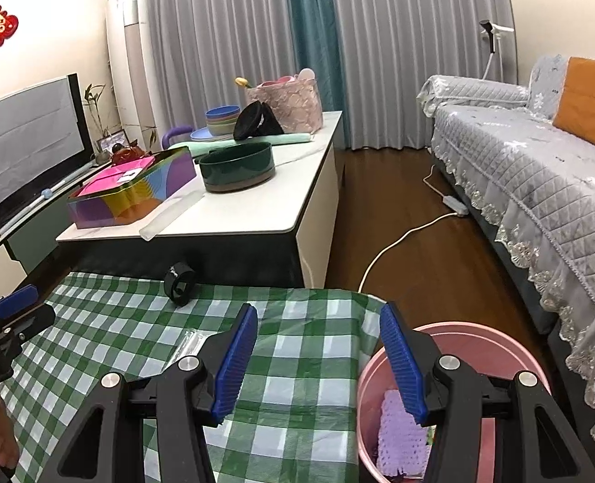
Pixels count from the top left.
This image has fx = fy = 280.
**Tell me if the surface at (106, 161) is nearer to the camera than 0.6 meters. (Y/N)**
N

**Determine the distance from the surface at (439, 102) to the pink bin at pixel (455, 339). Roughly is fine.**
1.42 meters

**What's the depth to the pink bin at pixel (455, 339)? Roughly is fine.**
0.33 meters

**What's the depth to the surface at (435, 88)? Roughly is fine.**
1.26 meters

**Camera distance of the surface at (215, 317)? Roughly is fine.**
0.37 meters

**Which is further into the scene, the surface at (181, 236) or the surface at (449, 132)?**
the surface at (449, 132)

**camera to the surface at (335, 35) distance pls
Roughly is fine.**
1.62 meters

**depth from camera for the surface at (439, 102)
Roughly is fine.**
1.27 meters

